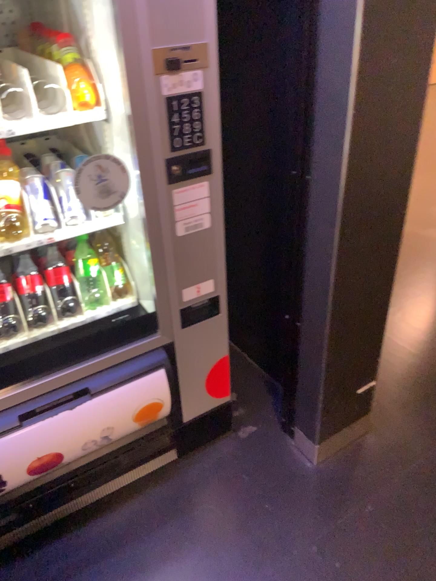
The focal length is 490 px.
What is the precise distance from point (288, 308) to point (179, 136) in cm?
78

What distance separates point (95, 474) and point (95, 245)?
27.1 inches

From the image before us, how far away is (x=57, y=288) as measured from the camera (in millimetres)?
1374

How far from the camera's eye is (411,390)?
1.83 meters

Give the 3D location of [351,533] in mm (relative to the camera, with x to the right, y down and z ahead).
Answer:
(387, 715, 1395)

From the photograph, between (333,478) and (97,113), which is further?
(333,478)

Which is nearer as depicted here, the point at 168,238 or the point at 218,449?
the point at 168,238

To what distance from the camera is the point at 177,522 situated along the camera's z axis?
144cm

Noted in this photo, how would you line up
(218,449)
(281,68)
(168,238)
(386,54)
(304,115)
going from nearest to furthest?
(386,54)
(304,115)
(168,238)
(281,68)
(218,449)

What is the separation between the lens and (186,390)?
1473 mm

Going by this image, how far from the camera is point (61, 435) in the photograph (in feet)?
3.95

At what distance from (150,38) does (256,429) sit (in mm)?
1284

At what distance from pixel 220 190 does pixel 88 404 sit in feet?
2.09

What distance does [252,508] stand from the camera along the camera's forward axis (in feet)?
4.83

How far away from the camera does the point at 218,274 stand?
4.43 feet

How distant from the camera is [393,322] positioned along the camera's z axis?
2.21 m

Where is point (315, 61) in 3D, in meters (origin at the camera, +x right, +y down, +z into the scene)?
(0.21, -0.47, 1.02)

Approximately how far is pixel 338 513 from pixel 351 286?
0.70 meters

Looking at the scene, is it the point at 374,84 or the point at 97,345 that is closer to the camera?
the point at 374,84

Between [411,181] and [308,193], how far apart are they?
0.95 metres

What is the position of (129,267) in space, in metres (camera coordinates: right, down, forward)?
(-0.26, -0.05, 1.44)

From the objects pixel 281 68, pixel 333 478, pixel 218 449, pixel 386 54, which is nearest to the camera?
pixel 386 54

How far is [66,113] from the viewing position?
1.13 metres
